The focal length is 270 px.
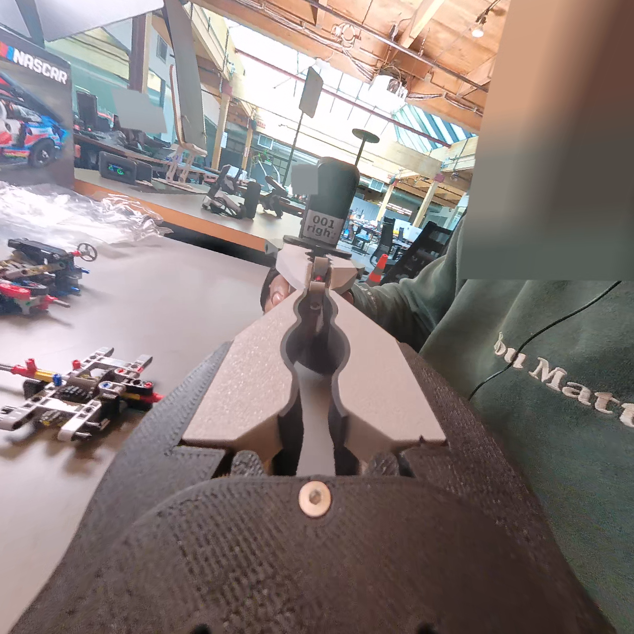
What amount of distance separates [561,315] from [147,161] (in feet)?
12.20

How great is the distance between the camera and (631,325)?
16.1 cm

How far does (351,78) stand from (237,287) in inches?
238.32

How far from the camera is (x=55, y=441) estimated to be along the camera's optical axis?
0.17 metres

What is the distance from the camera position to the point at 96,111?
313.5 cm

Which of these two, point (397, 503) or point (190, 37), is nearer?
point (397, 503)

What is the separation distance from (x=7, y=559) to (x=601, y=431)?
0.31m

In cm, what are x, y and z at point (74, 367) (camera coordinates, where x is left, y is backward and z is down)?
(18.1, -19.8, 3.8)

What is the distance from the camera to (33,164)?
46.4cm

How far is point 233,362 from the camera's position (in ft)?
0.28

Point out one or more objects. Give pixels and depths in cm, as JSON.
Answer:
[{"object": "grey table", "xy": [171, 291], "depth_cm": 39.8}, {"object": "small steering wheel", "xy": [87, 252], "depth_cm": 32.0}, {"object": "green sweatshirt", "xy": [548, 377], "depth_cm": 18.8}]

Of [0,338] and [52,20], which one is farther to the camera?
[52,20]

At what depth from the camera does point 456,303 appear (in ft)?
0.98

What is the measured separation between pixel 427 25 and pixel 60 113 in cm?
502.1

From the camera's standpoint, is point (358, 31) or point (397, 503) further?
point (358, 31)

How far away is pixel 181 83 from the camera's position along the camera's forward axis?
0.93 metres

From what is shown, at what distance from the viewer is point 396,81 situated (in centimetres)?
390.2

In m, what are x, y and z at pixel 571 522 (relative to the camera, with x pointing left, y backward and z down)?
(-0.144, -0.151, 0.117)
